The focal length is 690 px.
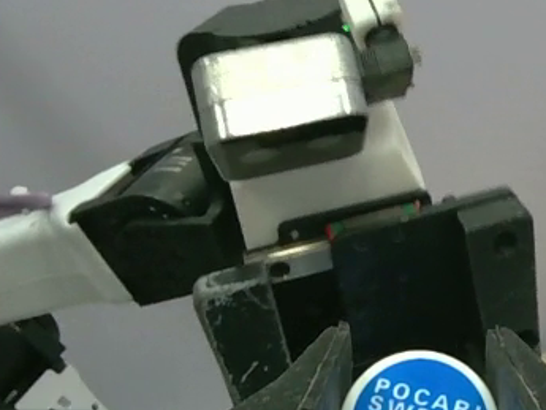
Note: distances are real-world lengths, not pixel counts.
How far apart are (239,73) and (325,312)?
0.279 ft

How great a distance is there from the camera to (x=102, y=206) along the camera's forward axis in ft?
1.12

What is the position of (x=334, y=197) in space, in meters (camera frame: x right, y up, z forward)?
(0.020, 0.003, 0.219)

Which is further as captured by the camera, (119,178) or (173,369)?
(173,369)

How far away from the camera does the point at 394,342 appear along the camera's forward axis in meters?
0.23

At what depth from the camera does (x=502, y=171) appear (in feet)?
2.37

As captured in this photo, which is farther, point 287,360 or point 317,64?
point 287,360

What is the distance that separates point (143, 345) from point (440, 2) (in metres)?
0.52

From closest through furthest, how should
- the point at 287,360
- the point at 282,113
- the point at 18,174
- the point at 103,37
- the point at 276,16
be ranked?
the point at 282,113 < the point at 287,360 < the point at 276,16 < the point at 103,37 < the point at 18,174

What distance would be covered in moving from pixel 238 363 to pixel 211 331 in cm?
1.3

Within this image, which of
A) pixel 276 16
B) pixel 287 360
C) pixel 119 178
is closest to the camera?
pixel 287 360

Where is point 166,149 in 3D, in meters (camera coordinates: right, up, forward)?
(-0.052, 0.029, 0.375)

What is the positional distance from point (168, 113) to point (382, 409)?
2.022 feet

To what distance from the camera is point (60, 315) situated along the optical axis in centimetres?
83.3

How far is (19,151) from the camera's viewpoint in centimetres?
73.2

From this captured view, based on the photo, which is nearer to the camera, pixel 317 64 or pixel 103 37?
pixel 317 64

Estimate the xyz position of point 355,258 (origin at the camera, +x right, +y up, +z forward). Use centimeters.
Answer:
(2.6, -1.7, 21.3)

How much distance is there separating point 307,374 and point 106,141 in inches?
25.28

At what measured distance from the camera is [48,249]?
1.256 ft

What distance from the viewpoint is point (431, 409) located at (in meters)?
0.11

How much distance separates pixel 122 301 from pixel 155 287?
2.8cm

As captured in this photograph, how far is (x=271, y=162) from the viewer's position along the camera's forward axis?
0.633 ft

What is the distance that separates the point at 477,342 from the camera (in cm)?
21.7
